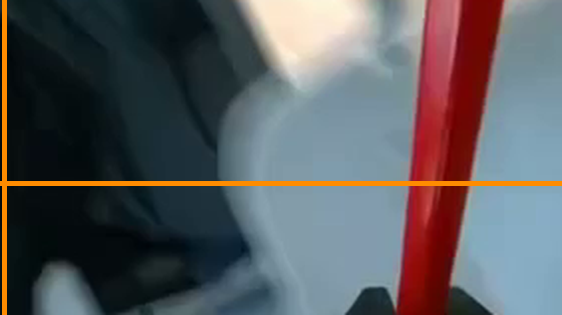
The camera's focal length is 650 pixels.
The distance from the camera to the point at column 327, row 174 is twenty-six centimetres.
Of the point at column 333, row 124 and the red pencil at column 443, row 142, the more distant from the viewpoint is the point at column 333, row 124.
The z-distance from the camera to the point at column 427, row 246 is eight centimetres.
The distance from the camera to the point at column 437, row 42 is six centimetres.
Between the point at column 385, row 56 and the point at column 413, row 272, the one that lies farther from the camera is the point at column 385, row 56.
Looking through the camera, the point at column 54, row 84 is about seventy centimetres away.
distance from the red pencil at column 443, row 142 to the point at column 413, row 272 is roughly two centimetres
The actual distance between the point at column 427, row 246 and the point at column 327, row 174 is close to eighteen centimetres.
